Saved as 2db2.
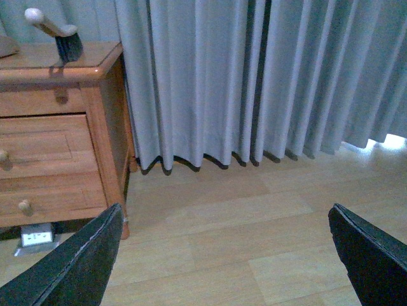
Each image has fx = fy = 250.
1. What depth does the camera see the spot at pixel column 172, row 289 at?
roughly 26.2 inches
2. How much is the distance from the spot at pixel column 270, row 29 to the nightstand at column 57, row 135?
roughly 27.8 inches
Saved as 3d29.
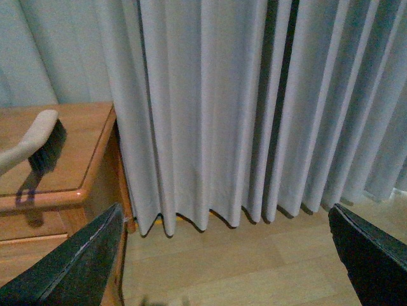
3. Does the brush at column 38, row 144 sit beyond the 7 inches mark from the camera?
yes
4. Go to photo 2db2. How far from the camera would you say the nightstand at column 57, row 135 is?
roughly 22.9 inches
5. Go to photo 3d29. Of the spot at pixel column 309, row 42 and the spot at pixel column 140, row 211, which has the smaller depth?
the spot at pixel column 309, row 42
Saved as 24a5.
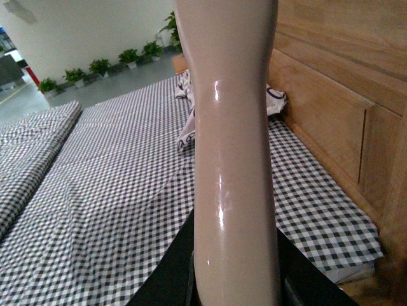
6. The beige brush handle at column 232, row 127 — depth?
roughly 3.0 inches
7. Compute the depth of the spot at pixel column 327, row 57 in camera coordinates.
roughly 19.7 inches
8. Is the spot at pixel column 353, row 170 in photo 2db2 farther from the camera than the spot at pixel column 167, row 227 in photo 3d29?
yes
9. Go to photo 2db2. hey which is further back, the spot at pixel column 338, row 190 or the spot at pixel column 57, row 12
the spot at pixel column 338, row 190
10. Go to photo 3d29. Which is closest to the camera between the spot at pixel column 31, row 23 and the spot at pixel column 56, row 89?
the spot at pixel column 31, row 23
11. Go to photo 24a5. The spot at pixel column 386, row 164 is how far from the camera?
roughly 16.6 inches
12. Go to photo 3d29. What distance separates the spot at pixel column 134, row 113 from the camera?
roughly 28.0 inches
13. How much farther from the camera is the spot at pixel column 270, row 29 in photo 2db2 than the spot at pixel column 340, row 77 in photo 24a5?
13.7 inches
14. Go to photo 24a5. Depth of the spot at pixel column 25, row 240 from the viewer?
roughly 30.2 inches
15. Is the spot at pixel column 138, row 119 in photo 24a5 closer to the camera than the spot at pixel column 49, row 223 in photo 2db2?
no
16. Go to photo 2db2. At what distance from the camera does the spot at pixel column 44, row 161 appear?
roughly 23.8 inches
